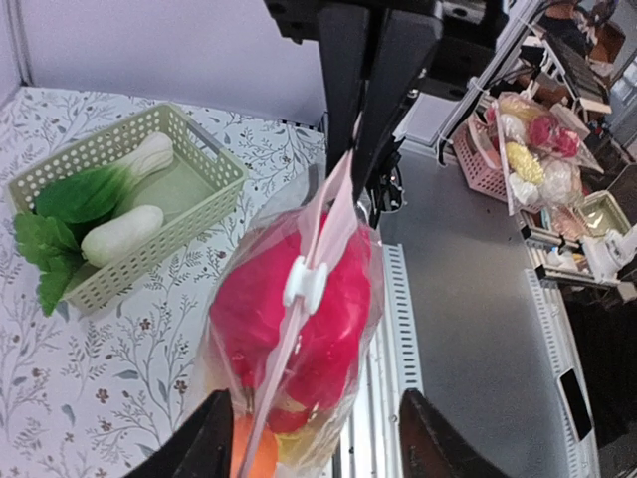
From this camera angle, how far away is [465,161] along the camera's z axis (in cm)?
75.5

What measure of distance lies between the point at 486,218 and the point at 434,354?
0.376 m

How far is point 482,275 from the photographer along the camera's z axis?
59.3 cm

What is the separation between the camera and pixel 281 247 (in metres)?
0.124

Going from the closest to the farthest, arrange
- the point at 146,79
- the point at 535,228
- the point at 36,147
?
the point at 36,147 < the point at 146,79 < the point at 535,228

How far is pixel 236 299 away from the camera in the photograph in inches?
4.88

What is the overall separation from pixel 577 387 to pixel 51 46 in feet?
4.364

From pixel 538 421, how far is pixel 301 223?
0.613 metres

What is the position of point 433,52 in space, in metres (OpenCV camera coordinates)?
(0.043, -0.067, 0.107)

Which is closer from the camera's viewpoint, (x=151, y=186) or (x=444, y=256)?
(x=151, y=186)

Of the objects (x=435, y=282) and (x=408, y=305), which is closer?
(x=408, y=305)

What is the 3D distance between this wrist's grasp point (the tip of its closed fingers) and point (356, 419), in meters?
0.344

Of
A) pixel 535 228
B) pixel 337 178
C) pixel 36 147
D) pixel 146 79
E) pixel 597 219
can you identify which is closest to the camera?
pixel 337 178

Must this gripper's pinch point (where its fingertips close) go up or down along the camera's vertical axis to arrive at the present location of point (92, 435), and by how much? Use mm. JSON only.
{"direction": "down", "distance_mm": 171}

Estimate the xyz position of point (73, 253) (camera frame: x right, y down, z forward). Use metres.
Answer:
(-0.272, 0.021, 0.315)

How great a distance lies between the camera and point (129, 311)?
37.1cm

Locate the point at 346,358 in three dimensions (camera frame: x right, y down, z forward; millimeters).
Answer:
(12, 47, 121)

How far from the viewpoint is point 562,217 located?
1092mm

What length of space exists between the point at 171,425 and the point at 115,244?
21.7 cm

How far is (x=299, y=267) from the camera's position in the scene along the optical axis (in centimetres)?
10.6

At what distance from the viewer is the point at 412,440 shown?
0.264 feet

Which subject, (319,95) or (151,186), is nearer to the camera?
(151,186)

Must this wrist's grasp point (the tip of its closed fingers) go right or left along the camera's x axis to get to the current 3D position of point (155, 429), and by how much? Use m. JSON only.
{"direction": "left", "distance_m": 0.178}

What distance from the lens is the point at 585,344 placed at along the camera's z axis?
610mm

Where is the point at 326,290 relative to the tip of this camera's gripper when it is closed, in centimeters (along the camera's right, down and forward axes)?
(0.4, -3.2, 2.5)

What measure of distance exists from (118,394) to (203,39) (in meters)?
0.611

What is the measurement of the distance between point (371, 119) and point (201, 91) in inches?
25.72
